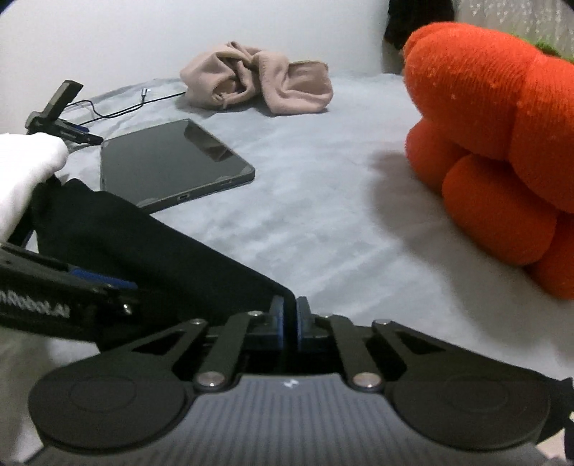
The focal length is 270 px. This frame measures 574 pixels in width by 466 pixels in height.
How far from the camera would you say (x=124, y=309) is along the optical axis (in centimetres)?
9.8

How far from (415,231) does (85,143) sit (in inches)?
21.03

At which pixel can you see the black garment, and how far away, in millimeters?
[150, 251], 173 millimeters

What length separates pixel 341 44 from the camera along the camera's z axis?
1518 millimetres

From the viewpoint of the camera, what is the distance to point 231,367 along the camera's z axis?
6.3cm

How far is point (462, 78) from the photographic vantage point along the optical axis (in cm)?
12.8

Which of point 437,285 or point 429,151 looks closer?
point 437,285

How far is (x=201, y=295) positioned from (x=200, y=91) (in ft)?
1.39

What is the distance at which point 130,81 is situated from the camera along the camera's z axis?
39.40 inches

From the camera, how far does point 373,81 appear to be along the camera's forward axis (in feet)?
3.24

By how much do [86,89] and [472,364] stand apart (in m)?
1.55

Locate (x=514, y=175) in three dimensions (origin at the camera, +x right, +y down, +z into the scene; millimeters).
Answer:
(198, -55, 167)

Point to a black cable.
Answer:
(118, 113)

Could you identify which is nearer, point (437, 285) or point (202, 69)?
point (437, 285)

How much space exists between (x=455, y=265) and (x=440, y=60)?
16.8 cm

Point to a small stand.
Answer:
(57,111)

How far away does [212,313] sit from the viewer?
0.14m

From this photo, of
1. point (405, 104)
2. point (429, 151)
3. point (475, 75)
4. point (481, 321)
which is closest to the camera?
point (475, 75)

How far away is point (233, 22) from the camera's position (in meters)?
1.08

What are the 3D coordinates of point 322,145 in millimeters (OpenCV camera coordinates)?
(45, -127, 351)
